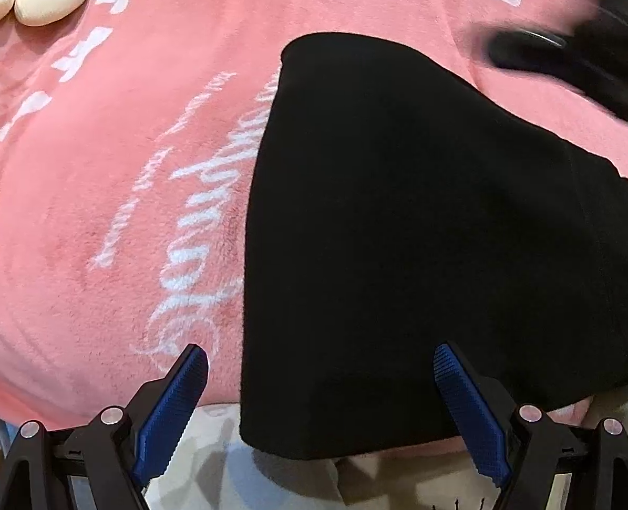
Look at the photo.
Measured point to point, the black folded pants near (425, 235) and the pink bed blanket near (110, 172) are 0.216 m apart.
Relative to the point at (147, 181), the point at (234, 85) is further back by 0.054 m.
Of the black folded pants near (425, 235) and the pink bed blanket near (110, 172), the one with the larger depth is the pink bed blanket.
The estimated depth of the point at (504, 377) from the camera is 0.124 m.
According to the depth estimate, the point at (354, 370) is 0.119 m from the camera.
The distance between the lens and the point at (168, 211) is 0.183 m.
